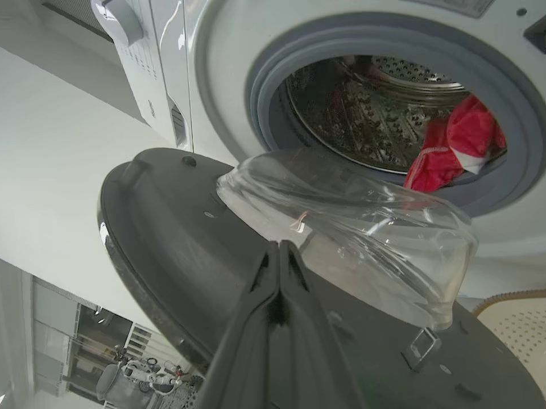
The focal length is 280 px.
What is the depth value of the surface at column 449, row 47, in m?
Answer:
0.20
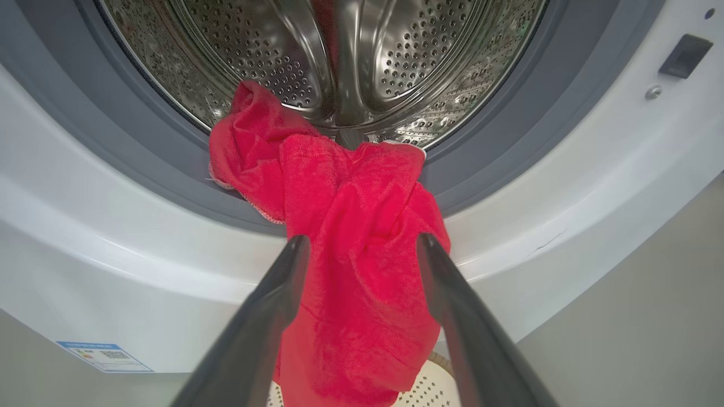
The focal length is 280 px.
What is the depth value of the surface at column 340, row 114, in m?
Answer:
0.52
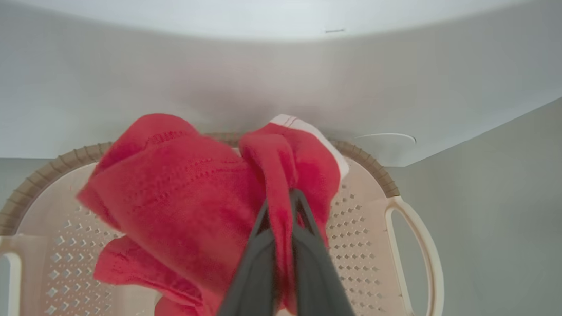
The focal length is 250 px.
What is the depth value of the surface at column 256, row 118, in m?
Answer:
0.22
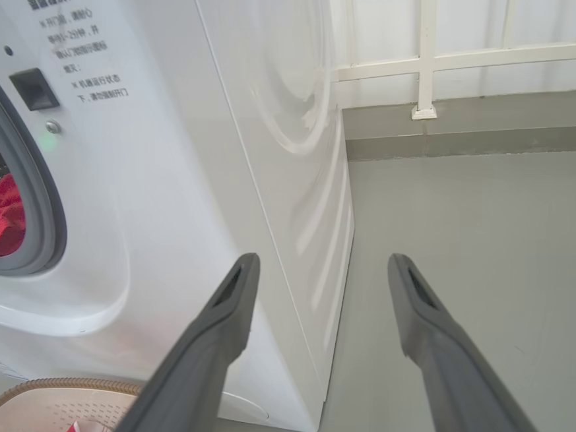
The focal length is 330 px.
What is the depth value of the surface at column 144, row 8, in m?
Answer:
0.15
